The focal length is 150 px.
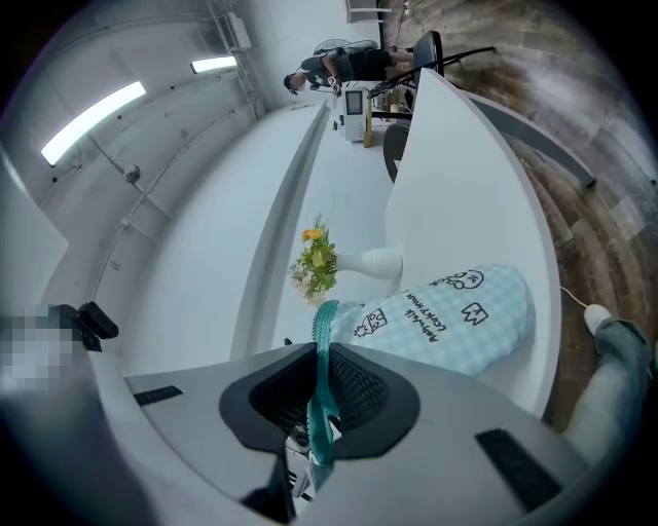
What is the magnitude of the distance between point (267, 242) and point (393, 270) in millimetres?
837

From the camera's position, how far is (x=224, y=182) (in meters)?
1.402

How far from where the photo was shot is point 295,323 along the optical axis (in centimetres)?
80.9

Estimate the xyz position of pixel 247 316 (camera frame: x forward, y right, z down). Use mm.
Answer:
(788, -437, 284)

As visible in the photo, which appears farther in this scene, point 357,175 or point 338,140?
point 338,140

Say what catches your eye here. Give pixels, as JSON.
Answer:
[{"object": "blue checked pouch", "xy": [452, 314]}]

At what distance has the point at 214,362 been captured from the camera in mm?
627

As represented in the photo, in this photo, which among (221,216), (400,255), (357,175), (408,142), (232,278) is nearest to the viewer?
(408,142)

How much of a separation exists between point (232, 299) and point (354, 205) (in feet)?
3.296

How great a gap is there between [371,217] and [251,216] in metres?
0.851

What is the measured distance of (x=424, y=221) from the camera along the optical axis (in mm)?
285

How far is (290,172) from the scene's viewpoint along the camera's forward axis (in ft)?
4.208

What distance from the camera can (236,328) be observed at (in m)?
0.703

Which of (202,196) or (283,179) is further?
(202,196)

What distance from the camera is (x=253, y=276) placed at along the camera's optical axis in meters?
0.855

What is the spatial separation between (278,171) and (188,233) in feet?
3.303

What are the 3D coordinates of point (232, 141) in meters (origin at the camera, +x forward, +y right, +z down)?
(2.190, -1.747, -2.344)

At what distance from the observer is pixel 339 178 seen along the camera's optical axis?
4.169 ft
